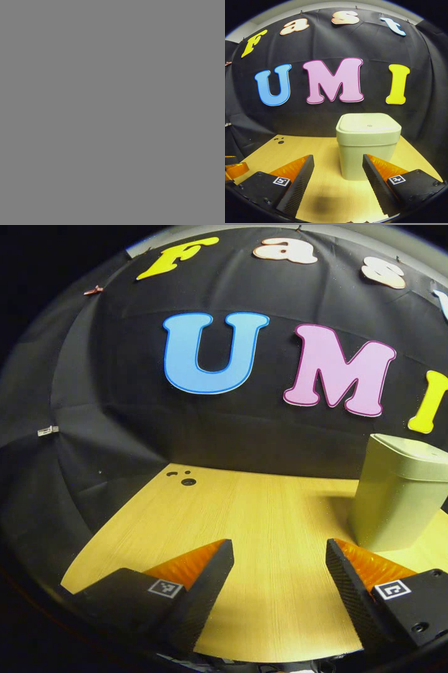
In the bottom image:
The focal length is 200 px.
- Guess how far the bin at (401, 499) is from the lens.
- 9.9 inches
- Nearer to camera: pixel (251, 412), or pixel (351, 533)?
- pixel (351, 533)
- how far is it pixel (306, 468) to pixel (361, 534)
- 15.1 inches
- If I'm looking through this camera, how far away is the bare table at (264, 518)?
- 20.1 inches
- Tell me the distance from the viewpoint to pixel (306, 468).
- 27.8 inches
